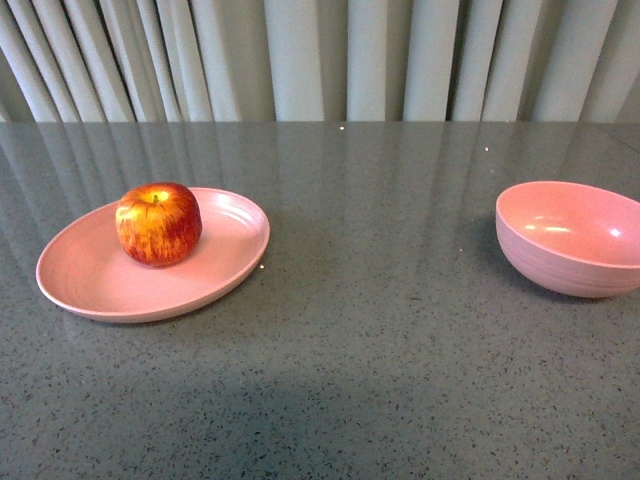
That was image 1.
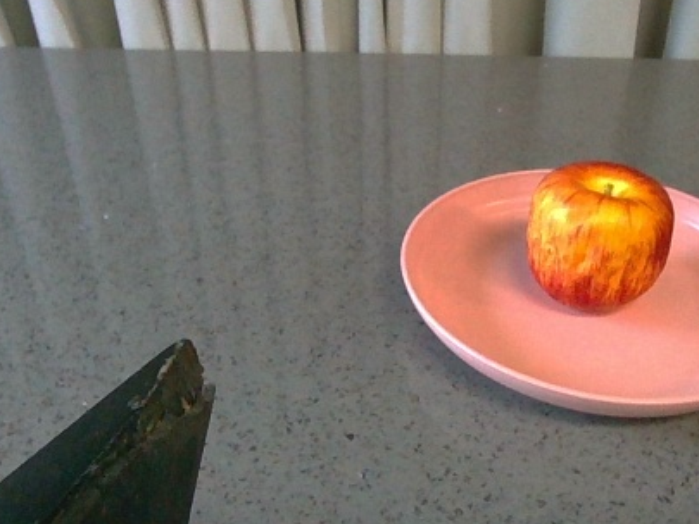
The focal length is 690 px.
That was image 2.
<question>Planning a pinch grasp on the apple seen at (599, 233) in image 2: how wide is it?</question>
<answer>Around 0.067 metres</answer>
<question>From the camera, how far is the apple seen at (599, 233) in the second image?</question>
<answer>Around 0.308 metres</answer>
